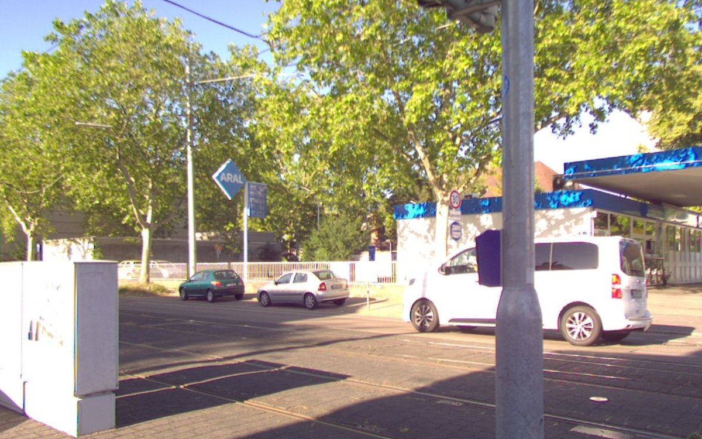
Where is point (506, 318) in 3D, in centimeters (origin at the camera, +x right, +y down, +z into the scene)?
(291, 180, 1070)

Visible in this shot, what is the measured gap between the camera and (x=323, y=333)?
38.5 ft

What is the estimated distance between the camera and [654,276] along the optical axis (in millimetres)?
9176

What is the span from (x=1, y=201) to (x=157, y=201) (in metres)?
18.7

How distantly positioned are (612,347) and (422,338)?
327 centimetres

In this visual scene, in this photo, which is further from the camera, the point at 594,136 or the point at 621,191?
the point at 621,191

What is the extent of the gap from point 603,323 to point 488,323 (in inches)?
83.4

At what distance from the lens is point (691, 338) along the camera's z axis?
11.8 metres

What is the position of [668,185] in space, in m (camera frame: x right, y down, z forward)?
(13.72, -1.42, 25.02)

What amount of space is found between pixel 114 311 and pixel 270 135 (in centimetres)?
1846

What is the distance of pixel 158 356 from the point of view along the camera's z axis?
9017 mm

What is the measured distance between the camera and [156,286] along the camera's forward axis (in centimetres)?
3177

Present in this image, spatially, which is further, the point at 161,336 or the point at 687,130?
the point at 687,130

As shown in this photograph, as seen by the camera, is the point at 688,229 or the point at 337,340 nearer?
the point at 337,340

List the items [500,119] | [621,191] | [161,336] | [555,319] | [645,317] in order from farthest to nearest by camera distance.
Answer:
[621,191]
[161,336]
[555,319]
[645,317]
[500,119]

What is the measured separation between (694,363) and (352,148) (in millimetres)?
15744

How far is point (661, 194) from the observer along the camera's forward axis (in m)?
28.3

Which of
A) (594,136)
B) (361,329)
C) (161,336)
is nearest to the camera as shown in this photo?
(161,336)

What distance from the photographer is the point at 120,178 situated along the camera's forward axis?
3691 centimetres

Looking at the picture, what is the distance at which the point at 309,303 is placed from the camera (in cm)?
2118

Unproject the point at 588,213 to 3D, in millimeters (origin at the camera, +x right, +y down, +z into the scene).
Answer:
(9295, -215, 22678)

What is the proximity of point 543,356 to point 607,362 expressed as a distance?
0.89 m

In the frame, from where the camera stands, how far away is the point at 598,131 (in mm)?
20657
